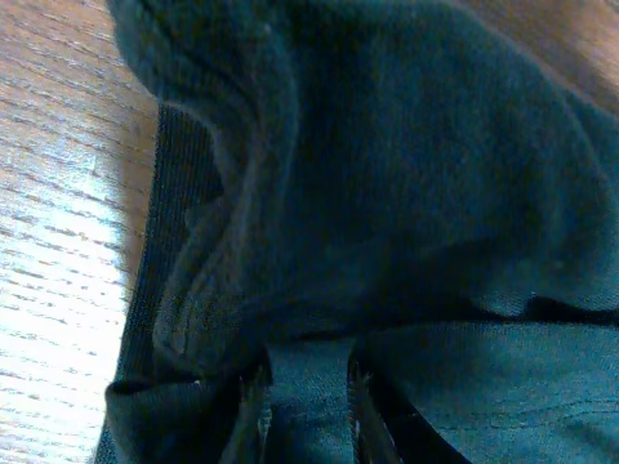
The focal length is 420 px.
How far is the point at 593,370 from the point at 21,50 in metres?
0.153

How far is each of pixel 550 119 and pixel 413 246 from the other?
3.9 centimetres

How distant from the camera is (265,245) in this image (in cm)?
8.5

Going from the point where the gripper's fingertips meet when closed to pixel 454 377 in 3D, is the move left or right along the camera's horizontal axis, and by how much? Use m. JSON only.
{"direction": "right", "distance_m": 0.038}

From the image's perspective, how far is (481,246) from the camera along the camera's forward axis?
0.312 feet

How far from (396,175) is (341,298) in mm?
30

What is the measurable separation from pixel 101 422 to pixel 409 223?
0.084 meters

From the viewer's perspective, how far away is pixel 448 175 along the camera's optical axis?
8.7cm

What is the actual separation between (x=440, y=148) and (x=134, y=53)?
6.1 centimetres

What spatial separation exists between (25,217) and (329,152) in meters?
0.060

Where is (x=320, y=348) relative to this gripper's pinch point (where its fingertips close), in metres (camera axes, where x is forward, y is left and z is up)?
(0.000, -0.004, 0.007)

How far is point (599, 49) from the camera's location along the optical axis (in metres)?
0.087

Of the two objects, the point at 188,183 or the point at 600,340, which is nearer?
the point at 188,183

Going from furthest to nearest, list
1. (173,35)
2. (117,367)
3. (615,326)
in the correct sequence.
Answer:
(615,326) → (117,367) → (173,35)

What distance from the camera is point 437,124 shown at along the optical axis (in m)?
0.085

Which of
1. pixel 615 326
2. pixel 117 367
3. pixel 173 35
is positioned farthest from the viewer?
pixel 615 326

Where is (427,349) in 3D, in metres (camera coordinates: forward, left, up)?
(0.102, -0.029, -0.029)

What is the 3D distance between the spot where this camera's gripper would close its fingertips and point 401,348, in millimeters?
25

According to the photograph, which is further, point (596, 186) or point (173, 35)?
point (596, 186)

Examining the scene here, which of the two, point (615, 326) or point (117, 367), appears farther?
point (615, 326)

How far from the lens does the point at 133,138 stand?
0.079 meters

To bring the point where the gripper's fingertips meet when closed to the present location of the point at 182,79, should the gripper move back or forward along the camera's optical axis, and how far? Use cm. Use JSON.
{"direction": "back", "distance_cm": 2.1}

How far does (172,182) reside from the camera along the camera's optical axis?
8.2 cm

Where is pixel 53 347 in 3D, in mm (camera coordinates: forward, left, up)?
(89, 55, -25)

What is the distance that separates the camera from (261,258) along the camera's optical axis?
86mm

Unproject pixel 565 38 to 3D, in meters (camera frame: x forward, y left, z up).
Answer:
(0.085, -0.052, 0.040)

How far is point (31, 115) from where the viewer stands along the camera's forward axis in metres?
0.075
